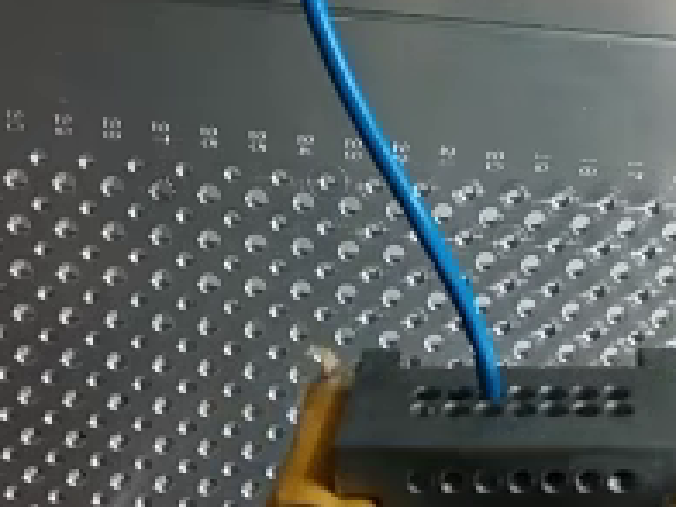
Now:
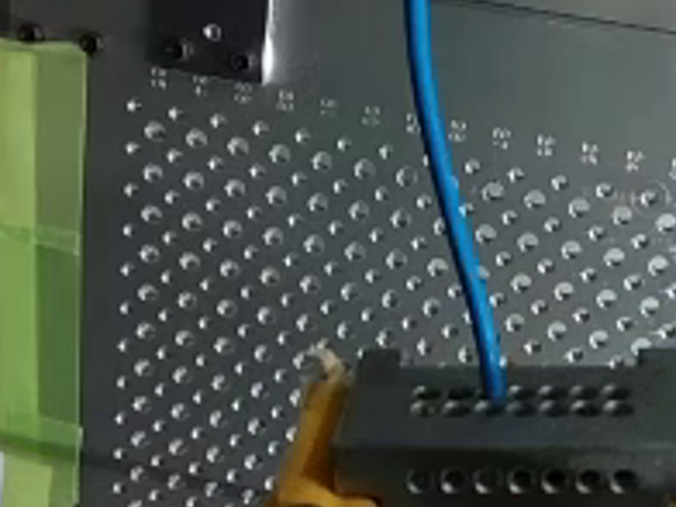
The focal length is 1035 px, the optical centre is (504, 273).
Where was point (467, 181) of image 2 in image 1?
[133, 182]
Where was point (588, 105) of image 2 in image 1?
[248, 91]
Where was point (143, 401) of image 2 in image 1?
out of view
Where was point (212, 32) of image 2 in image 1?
out of view
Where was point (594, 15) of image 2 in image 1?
out of view
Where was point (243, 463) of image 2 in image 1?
out of view
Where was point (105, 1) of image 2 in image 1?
out of view
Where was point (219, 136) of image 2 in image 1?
out of view
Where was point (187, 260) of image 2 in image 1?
out of view
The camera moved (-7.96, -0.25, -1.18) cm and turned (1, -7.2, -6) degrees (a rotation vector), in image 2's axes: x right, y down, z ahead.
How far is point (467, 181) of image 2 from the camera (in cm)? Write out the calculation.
In image 1: (133, 182)
Lens distortion: small
Corrected for the turn = (133, 182) rotated by (-1, 7.2, 6) degrees = (284, 173)
Shift in x = 284 − 467 = -183 px
Pixels from centre = 284 − 504 = -220 px
Depth = (focal length × move right − pixels from centre × move ahead) ÷ shift = (1035 × (-7.96) − (-220) × (-1.18)) ÷ (-183) = (-8238.6 − 259.6) ÷ (-183) = -8498.2 ÷ (-183) = 46.4 cm
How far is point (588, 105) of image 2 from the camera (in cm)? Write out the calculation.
In image 1: (248, 91)
Lens distortion: small
Corrected for the turn = (248, 91) rotated by (-1, 7.2, 6) degrees = (402, 95)
Shift in x = 402 − 588 = -186 px
Pixels from centre = 402 − 504 = -102 px
Depth = (focal length × move right − pixels from centre × move ahead) ÷ shift = (1035 × (-7.96) − (-102) × (-1.18)) ÷ (-186) = (-8238.6 − 120.36) ÷ (-186) = -8358.96 ÷ (-186) = 44.9 cm
